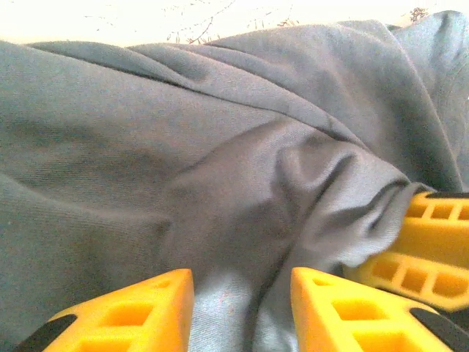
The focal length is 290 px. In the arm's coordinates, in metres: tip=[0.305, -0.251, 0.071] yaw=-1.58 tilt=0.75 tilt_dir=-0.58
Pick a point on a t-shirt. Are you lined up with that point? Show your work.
T-shirt: at (183, 147)
Going straight down, the gripper lands at: (217, 271)
Error right in the image ≈ -0.012 m
Error up in the image ≈ 0.052 m
Image right, in the arm's axes = (cos(yaw), sin(yaw)) = (cos(-1.58), sin(-1.58)) = (-0.009, -1.000)
Image up, in the arm's axes = (-sin(yaw), cos(yaw)) = (1.000, -0.009)
Move = error right * image right + error up * image up = -0.012 * (-0.009, -1.000) + 0.052 * (1.000, -0.009) = (0.052, 0.012) m
New position = tip + move = (0.305, -0.251) + (0.052, 0.012) = (0.357, -0.239) m
Distance to move = sqrt(0.052^2 + 0.012^2) = 0.053 m
Lined up (within 0.02 m)? 0.053 >= 0.02, so no
